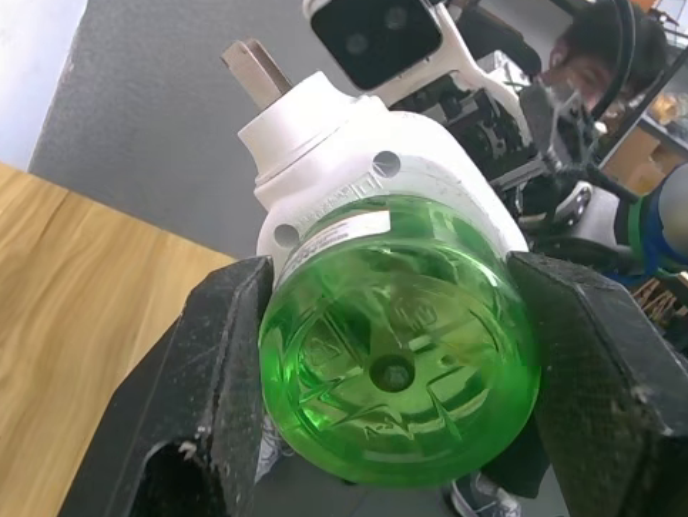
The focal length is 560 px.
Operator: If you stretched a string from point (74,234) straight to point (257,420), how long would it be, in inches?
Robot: The distance is about 18.1 inches.
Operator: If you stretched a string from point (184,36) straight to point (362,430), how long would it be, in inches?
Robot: The distance is about 26.2 inches.
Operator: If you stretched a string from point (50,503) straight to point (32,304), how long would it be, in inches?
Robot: The distance is about 5.9 inches.
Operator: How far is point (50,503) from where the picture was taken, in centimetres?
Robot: Somewhere near 31.2 centimetres.
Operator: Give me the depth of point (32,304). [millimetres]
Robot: Looks like 402 millimetres.
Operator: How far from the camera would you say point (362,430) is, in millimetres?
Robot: It's about 93 millimetres away.
